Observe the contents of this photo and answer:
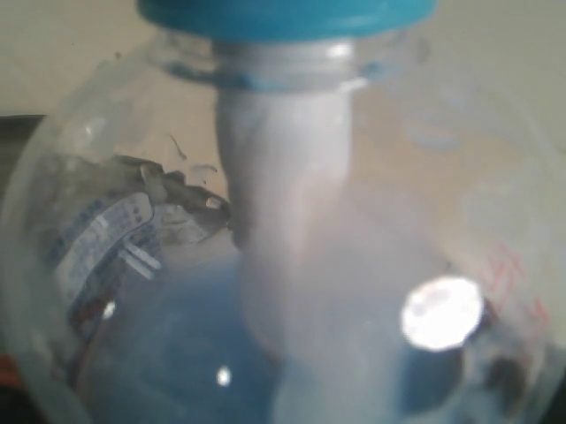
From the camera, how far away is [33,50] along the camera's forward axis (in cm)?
41.1

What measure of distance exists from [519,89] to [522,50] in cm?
3.6

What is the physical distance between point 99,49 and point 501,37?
0.377 meters

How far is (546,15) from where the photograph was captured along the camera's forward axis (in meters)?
0.363

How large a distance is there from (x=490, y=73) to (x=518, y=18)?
0.053 meters

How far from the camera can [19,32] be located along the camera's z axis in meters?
0.431

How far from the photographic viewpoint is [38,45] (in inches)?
16.48

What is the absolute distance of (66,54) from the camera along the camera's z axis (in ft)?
1.365

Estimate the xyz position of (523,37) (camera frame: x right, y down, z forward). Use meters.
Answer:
(0.210, -0.137, 0.381)

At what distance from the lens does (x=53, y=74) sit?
1.278 ft

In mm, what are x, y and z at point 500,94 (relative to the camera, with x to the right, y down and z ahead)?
(207, -96, 417)

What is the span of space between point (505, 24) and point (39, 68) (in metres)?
0.413

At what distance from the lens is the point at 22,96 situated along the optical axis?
36.1cm

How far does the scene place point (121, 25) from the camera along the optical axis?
1.556 feet

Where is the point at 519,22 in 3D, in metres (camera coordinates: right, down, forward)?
(0.204, -0.148, 0.378)

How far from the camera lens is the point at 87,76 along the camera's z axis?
39.7 cm
